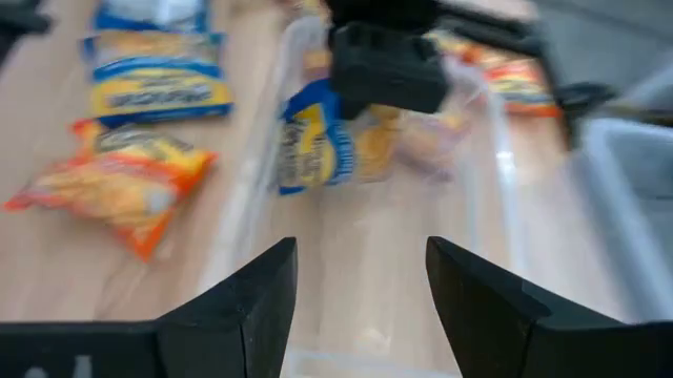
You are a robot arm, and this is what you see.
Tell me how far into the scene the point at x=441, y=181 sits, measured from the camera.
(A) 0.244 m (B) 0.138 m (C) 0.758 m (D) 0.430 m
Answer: D
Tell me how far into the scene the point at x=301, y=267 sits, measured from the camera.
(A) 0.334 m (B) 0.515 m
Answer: A
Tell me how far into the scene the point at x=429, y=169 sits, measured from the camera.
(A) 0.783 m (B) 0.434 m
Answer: B
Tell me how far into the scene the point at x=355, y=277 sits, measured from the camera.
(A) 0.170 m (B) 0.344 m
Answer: B
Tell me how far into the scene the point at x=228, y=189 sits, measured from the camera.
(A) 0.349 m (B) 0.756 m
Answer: A
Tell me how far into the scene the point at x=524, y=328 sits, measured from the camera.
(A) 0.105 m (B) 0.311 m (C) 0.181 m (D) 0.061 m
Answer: D
